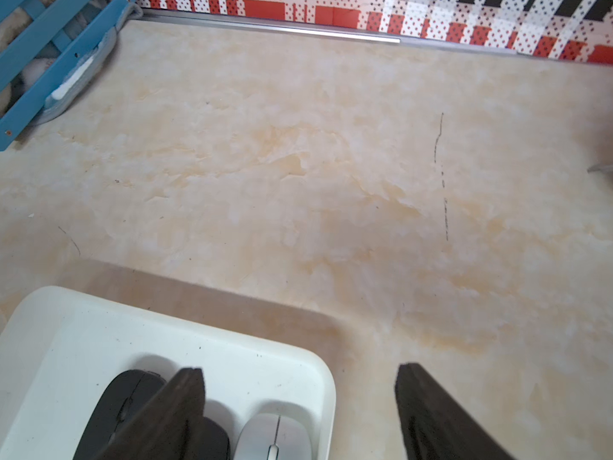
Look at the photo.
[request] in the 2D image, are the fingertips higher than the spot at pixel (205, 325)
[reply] No.
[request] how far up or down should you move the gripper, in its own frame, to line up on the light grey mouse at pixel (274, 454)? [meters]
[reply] The gripper should go 0.133m down.
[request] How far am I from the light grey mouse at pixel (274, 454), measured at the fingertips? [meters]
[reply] About 0.143m straight-line.
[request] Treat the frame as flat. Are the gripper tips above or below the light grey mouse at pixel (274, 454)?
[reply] In the frame, the gripper tips are above the light grey mouse at pixel (274, 454).
